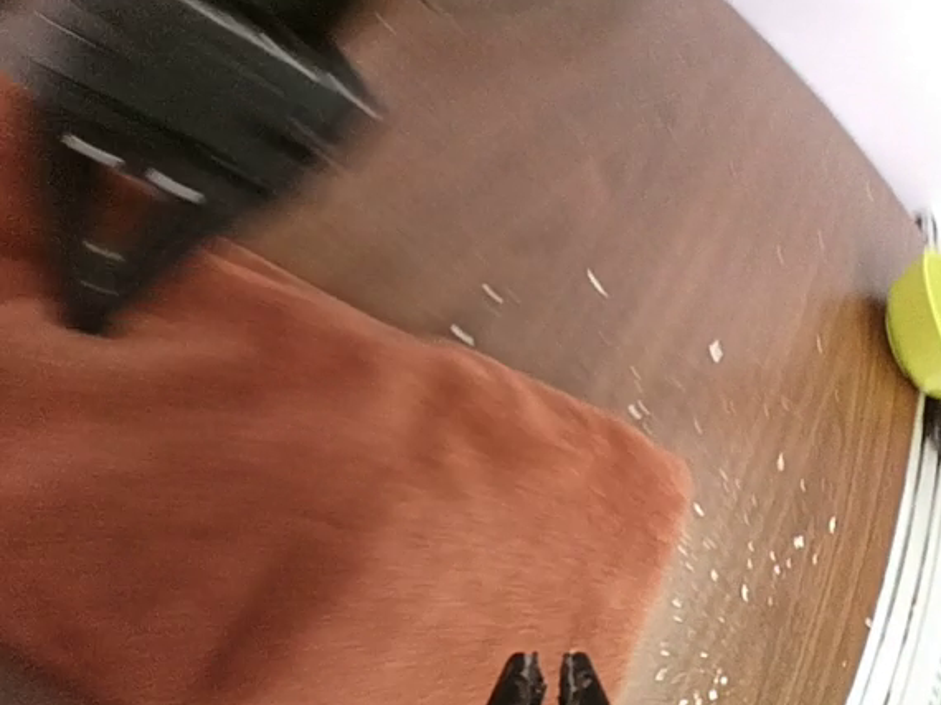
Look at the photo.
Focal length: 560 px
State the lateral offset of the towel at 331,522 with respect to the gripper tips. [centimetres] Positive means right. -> -6.5
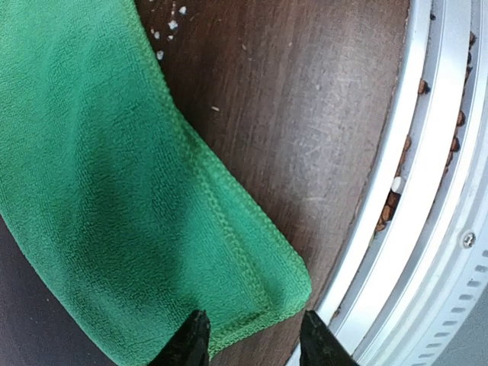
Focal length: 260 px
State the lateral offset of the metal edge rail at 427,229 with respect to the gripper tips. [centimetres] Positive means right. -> 9.2
